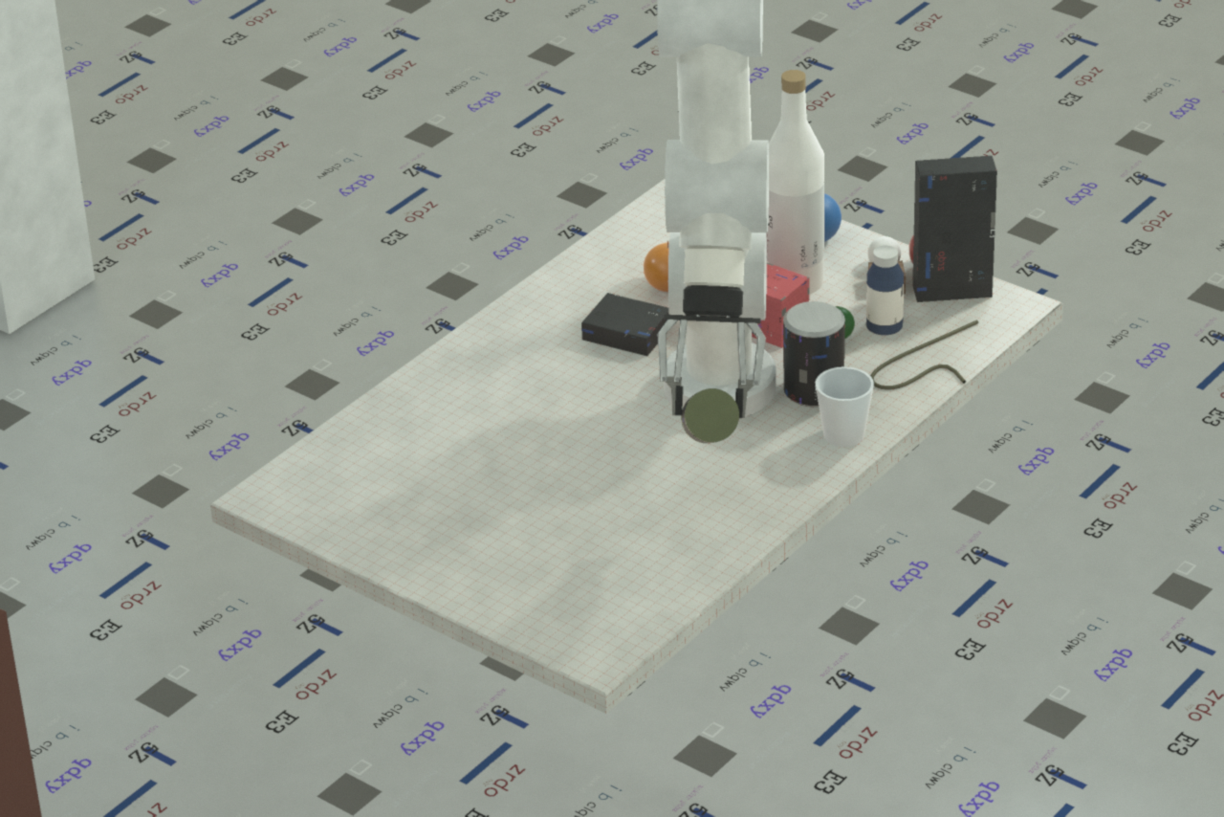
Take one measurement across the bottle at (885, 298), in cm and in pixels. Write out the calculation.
Actual span ≈ 11.7 cm
Endpoints: (885, 246), (885, 335)
Span in pixels = 335 − 246 = 89 px
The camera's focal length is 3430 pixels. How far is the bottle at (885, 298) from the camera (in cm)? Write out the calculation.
Distance from the camera = focal length × actual span / span in pixels = 3430 × 11.7 / 89 = 450.9 cm
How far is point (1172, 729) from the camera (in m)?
4.76
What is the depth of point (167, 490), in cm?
529.3
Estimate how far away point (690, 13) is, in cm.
378.2
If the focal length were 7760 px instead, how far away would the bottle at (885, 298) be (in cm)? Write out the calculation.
Distance from the camera = focal length × actual span / span in pixels = 7760 × 11.7 / 89 = 1020.1 cm
